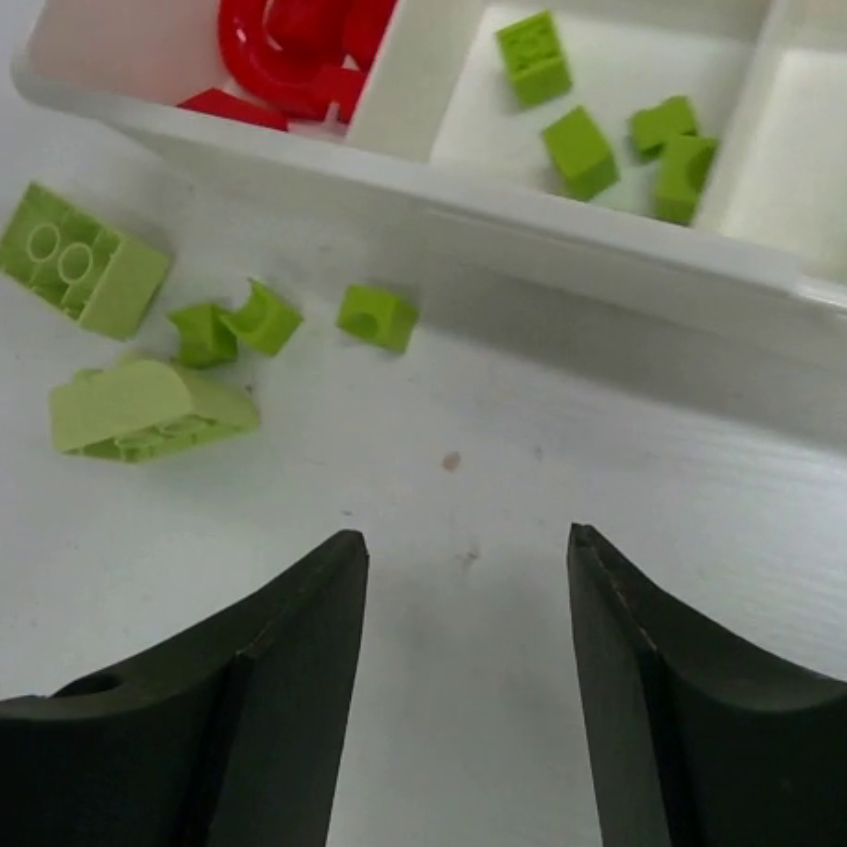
<question>Quick one: in the image, is the small green lego at (x=100, y=276) right of the glossy lime brick at (x=531, y=47) or left of it? Format: JSON</question>
<answer>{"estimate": "left"}</answer>
<question>The small green lego at (x=100, y=276) is the goal: which vertical direction on screen gets the glossy lime brick at (x=531, y=47) there? Format: JSON</question>
<answer>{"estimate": "down"}</answer>
